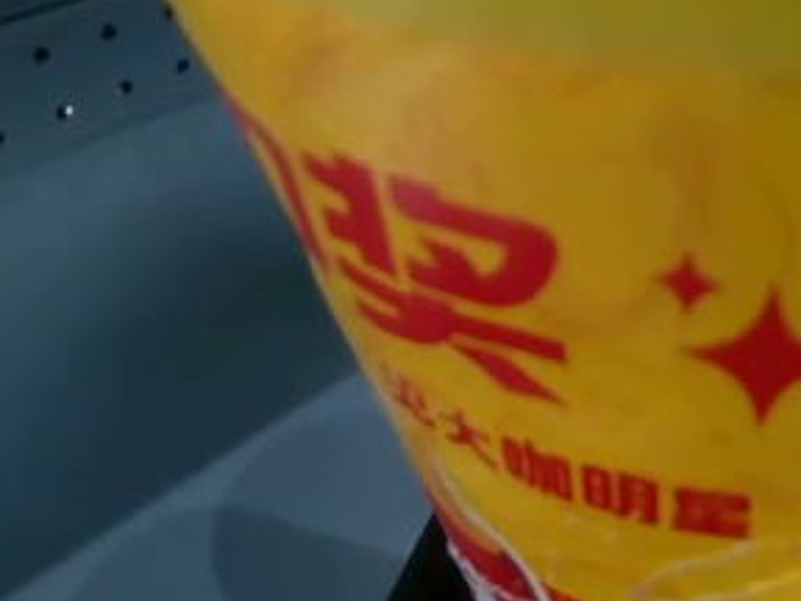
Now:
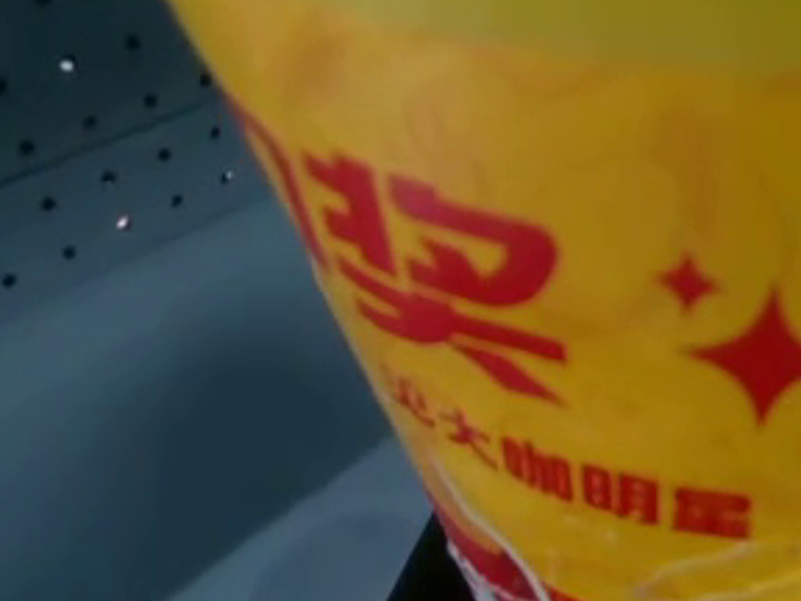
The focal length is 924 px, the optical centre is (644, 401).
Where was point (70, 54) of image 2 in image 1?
out of view
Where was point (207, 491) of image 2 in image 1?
[204, 378]
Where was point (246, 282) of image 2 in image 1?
[249, 162]
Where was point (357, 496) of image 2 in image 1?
[364, 395]
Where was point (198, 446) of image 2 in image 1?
[196, 331]
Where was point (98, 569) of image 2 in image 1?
[87, 451]
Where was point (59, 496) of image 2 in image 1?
[46, 372]
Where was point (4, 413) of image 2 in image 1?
out of view
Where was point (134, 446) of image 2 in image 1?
[127, 326]
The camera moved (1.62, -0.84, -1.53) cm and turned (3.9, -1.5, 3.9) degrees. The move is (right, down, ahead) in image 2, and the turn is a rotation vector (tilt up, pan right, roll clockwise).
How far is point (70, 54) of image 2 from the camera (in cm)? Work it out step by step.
Match in image 1: out of view, so can't triangulate
Depth by eye ≈ 31.4 cm
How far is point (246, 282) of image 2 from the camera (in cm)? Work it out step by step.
Match in image 1: (249, 162)
Lens distortion: small
With the camera's turn undone = (249, 162) rotated by (-3.9, 1.5, -3.9) degrees = (270, 256)
Disparity in y = 256 − 282 = -26 px
Pixels from centre = 256 − 401 = -145 px
Depth = (focal length × move down − pixels from centre × move ahead) / disparity = (924 × (-0.84) − (-145) × (-1.53)) / (-26) = (-776.16 − 221.85) / (-26) = -998.01 / (-26) = 38.4 cm
